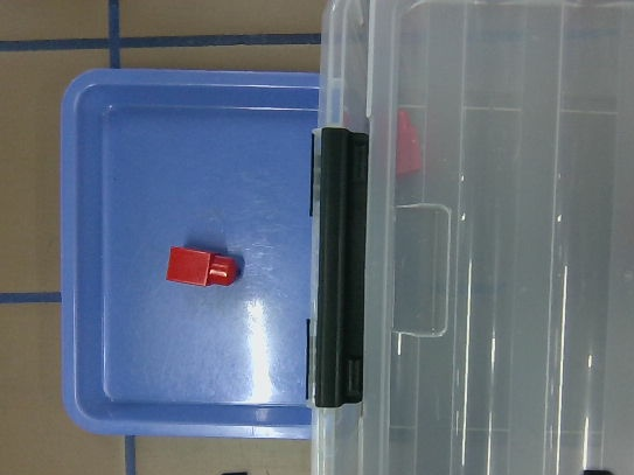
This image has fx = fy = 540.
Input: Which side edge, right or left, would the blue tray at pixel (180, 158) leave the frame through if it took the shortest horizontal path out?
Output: left
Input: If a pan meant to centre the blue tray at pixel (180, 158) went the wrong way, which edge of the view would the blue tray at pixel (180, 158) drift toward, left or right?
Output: left
